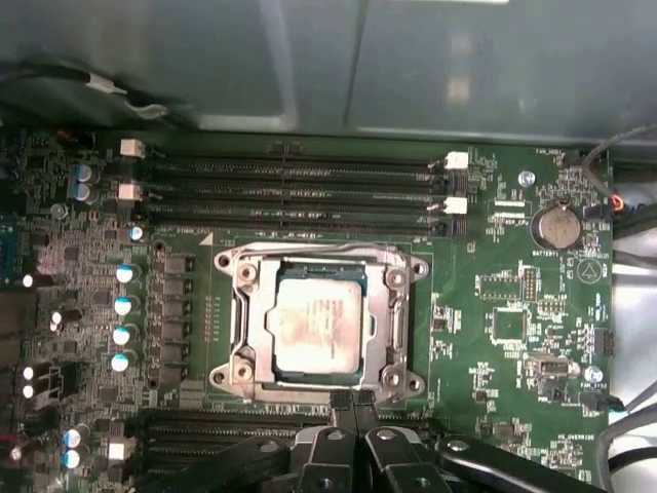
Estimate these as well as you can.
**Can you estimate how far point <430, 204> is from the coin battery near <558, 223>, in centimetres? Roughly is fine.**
6cm.

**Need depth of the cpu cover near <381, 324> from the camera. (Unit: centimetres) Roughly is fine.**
19cm.

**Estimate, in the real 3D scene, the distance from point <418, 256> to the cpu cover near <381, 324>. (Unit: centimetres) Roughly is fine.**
4cm.

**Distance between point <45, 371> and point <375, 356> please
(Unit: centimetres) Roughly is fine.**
15cm.

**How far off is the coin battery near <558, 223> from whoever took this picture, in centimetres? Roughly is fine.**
19cm.

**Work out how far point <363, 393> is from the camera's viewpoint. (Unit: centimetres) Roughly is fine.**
15cm.

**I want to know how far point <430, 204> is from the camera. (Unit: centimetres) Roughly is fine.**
19cm.

